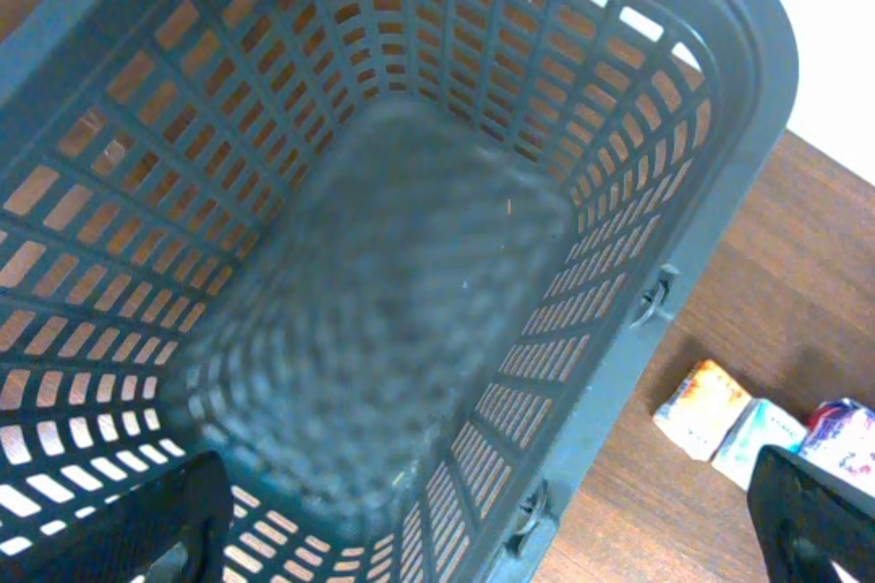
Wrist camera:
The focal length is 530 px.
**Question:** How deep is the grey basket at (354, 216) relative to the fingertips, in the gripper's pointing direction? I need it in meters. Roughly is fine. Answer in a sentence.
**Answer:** Moving straight along its axis, the tool tip reaches the level of the grey basket at (354, 216) after 0.38 m.

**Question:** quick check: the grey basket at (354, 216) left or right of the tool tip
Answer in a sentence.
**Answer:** To line up with the grey basket at (354, 216), the gripper must shift left.

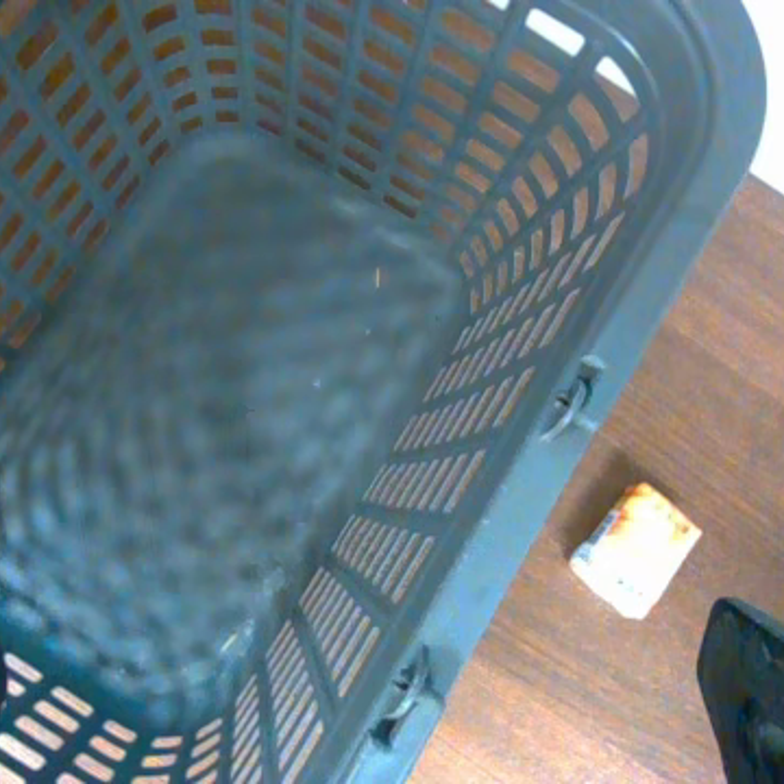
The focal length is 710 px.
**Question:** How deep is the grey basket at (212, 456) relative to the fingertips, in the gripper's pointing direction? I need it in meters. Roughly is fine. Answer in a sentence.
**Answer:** Moving straight along its axis, the tool tip reaches the level of the grey basket at (212, 456) after 0.33 m.

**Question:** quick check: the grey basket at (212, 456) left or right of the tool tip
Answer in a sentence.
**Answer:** To line up with the grey basket at (212, 456), the gripper must shift left.

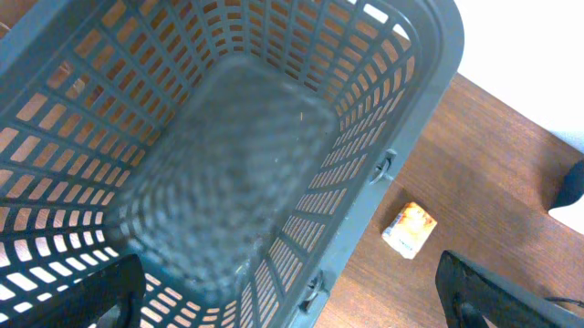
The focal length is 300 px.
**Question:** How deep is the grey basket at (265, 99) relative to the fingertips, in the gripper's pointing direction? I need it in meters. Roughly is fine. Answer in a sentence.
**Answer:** Moving straight along its axis, the tool tip reaches the level of the grey basket at (265, 99) after 0.42 m.

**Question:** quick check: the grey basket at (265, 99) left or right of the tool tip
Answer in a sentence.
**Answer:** To line up with the grey basket at (265, 99), the gripper must shift left.

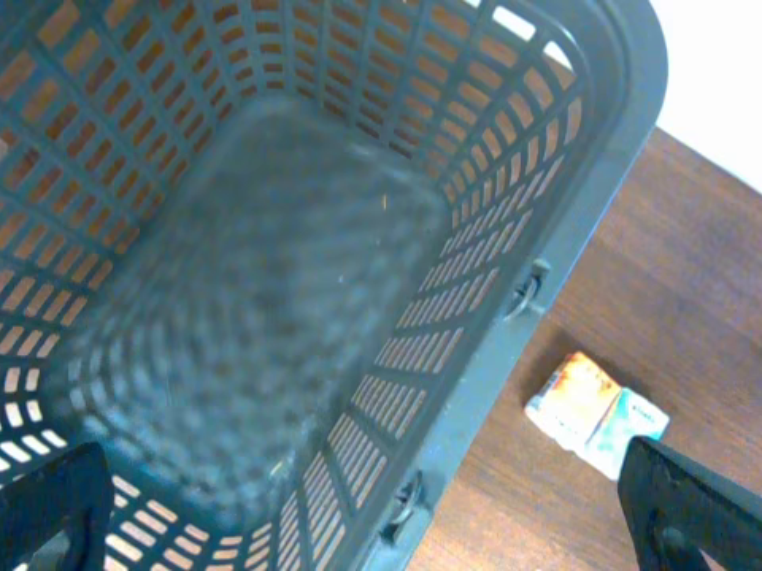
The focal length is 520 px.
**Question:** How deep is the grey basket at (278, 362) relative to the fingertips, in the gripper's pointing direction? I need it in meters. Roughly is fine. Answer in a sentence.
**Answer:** Moving straight along its axis, the tool tip reaches the level of the grey basket at (278, 362) after 0.31 m.

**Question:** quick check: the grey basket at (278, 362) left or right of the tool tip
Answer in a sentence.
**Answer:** To line up with the grey basket at (278, 362), the gripper must shift left.

